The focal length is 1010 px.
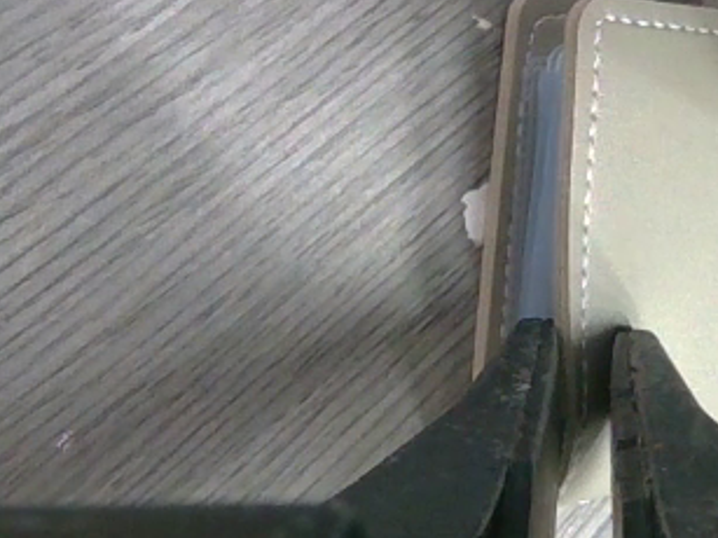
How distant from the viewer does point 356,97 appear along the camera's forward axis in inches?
5.47

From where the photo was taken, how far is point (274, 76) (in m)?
0.134

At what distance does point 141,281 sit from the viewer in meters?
0.131

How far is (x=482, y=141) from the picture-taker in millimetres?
149

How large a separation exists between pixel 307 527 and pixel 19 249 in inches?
3.77

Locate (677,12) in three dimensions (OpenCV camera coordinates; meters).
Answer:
(0.044, -0.035, 0.133)

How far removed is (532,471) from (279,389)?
0.057 m

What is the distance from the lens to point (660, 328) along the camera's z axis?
5.72 inches

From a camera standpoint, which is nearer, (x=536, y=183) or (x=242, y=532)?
(x=242, y=532)

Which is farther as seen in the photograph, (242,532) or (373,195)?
(373,195)

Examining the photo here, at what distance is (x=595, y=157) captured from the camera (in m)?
0.132

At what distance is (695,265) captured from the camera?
0.145m

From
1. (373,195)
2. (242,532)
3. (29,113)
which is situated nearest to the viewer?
(242,532)

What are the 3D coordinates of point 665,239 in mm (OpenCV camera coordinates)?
(44, -4, 141)

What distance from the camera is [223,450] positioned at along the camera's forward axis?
0.459 feet

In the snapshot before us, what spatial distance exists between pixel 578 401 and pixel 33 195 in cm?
7.3

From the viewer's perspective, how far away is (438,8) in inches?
5.59

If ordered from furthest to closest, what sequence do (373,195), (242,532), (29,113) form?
(373,195) > (29,113) > (242,532)

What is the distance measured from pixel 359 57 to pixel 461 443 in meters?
0.062

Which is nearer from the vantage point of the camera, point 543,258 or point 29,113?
point 29,113

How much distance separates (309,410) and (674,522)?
7.7cm

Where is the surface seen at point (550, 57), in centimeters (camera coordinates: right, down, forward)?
(2.7, -2.9, 13.8)
